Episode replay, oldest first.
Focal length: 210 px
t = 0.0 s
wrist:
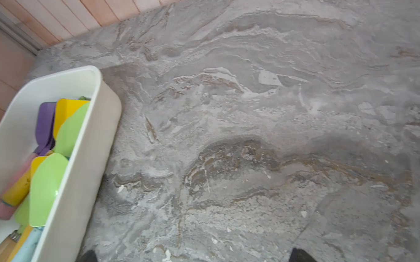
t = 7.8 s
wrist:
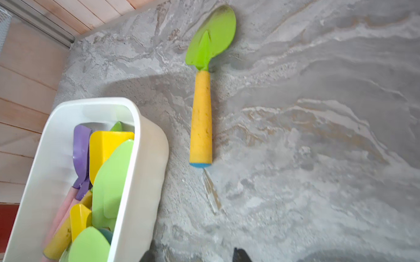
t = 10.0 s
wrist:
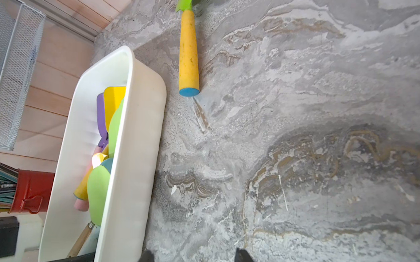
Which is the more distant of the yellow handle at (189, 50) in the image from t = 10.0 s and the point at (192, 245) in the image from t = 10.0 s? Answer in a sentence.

Out of the yellow handle at (189, 50) in the image from t = 10.0 s and the point at (192, 245) in the image from t = 10.0 s, the one further from the camera is the yellow handle at (189, 50) in the image from t = 10.0 s.

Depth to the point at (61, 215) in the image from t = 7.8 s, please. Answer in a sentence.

The distance between the lens and the point at (61, 215) in the image from t = 7.8 s is 31.4cm.

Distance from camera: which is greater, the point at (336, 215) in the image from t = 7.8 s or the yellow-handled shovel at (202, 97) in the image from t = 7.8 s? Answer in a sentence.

Of the point at (336, 215) in the image from t = 7.8 s and the yellow-handled shovel at (202, 97) in the image from t = 7.8 s, the one with the larger depth is the yellow-handled shovel at (202, 97) in the image from t = 7.8 s.

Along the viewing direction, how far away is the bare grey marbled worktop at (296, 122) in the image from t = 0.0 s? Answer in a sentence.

The depth of the bare grey marbled worktop at (296, 122) in the image from t = 0.0 s is 24.5cm.

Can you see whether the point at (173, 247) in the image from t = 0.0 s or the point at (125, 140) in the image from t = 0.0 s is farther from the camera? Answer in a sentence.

Of the pair the point at (173, 247) in the image from t = 0.0 s and the point at (125, 140) in the image from t = 0.0 s, the one farther out is the point at (125, 140) in the image from t = 0.0 s.

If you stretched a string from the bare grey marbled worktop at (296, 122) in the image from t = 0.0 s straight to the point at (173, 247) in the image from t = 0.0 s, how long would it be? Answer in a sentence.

The 3D distance between the bare grey marbled worktop at (296, 122) in the image from t = 0.0 s and the point at (173, 247) in the image from t = 0.0 s comes to 19.8cm.

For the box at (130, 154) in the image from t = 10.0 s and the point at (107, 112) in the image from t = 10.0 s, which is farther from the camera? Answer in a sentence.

Between the box at (130, 154) in the image from t = 10.0 s and the point at (107, 112) in the image from t = 10.0 s, the one lying at greater depth is the point at (107, 112) in the image from t = 10.0 s.

